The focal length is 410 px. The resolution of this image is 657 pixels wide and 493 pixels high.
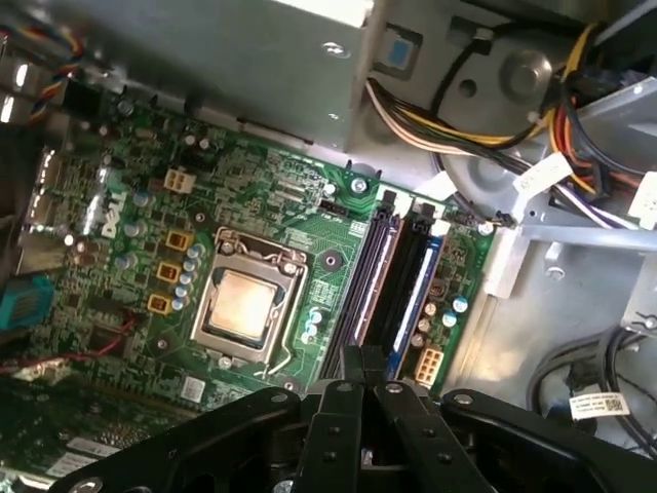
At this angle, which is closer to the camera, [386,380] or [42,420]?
[386,380]

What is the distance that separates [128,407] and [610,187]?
27.3cm

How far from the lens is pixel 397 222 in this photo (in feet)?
0.68

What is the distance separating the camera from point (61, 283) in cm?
22.7

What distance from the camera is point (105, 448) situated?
0.18m

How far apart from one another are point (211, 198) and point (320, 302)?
0.270 feet

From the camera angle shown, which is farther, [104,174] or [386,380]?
[104,174]

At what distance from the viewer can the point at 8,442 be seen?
0.17m

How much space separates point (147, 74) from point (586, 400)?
0.27m

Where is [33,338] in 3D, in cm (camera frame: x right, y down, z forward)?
(-16.9, 5.0, 22.9)

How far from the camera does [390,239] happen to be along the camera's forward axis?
0.21 metres

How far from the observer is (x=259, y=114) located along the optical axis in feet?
0.64

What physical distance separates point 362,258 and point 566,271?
0.410 ft

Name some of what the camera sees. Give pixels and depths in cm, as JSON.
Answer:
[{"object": "processor socket", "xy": [247, 309], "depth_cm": 22.0}, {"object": "motherboard", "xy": [134, 205], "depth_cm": 22.1}]

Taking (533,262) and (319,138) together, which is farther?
(533,262)

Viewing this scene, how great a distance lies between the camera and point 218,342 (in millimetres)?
223

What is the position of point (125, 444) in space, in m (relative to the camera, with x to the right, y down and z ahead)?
(-0.095, 0.090, 0.188)

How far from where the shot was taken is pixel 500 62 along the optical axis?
0.22 meters
